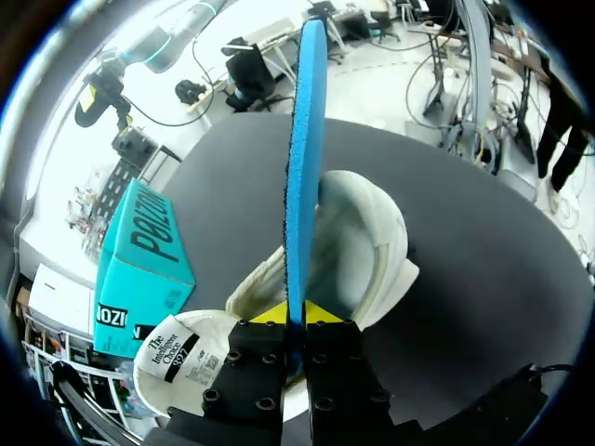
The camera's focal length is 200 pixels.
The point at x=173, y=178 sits 63.1 centimetres from the camera.
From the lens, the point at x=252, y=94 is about 174.1 centimetres away.
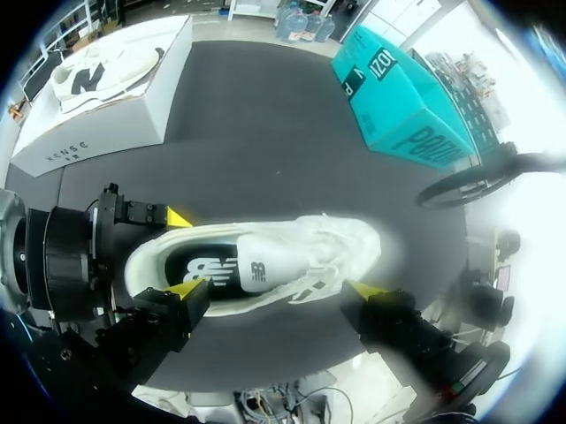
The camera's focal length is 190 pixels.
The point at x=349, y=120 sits 32.9 centimetres from the camera.
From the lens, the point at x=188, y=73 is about 25.3 centimetres away.
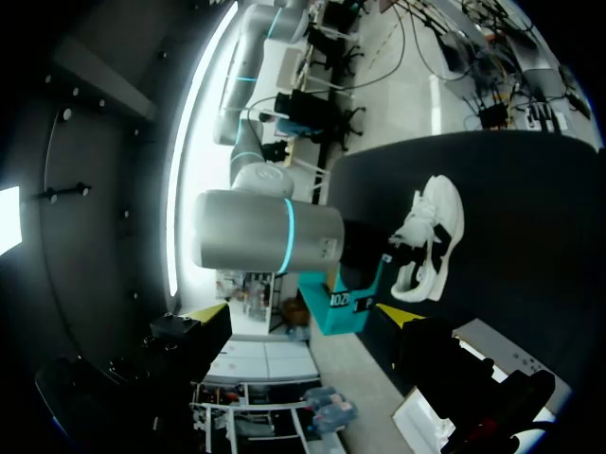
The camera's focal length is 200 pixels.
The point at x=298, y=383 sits 246.8 centimetres from the camera.
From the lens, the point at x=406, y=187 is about 52.2 centimetres away.
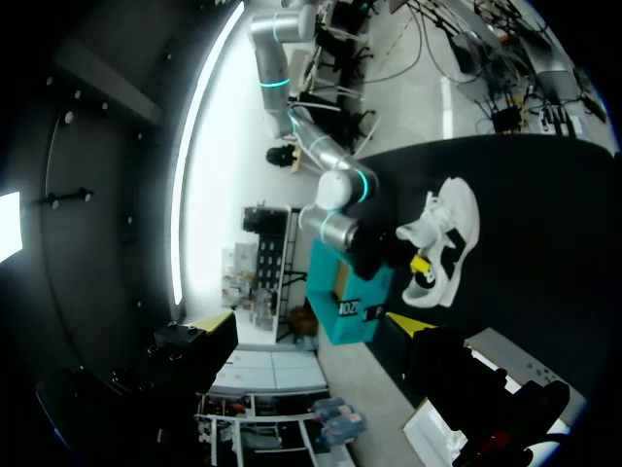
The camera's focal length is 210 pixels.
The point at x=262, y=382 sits 242.6 centimetres from the camera.
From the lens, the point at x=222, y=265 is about 328.9 centimetres away.
